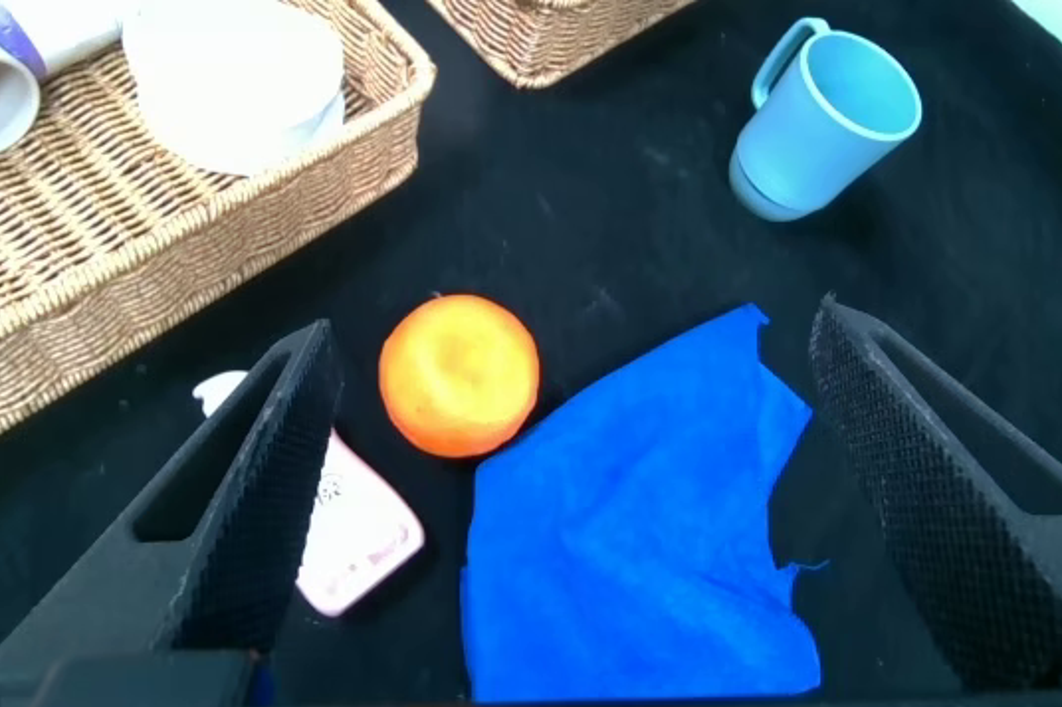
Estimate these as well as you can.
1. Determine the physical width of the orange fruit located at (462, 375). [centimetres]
That'd be about 7.1 cm.
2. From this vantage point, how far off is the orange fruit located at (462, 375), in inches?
Roughly 10.9 in from the viewpoint.
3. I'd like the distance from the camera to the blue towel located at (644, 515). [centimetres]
Looks like 28.8 cm.
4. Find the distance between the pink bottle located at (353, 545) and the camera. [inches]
About 10.2 in.
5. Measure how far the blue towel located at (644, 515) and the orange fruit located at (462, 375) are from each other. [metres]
Best guess: 0.103 m.
